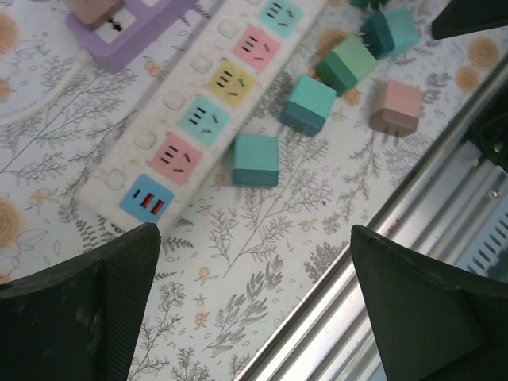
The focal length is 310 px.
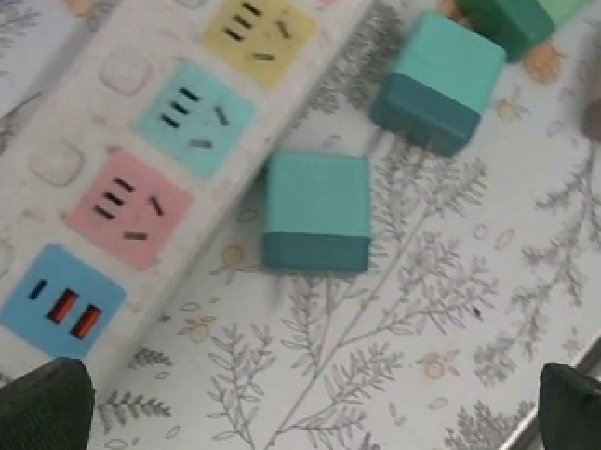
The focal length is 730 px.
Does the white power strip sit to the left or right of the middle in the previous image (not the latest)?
left
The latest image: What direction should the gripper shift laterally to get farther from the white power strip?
right
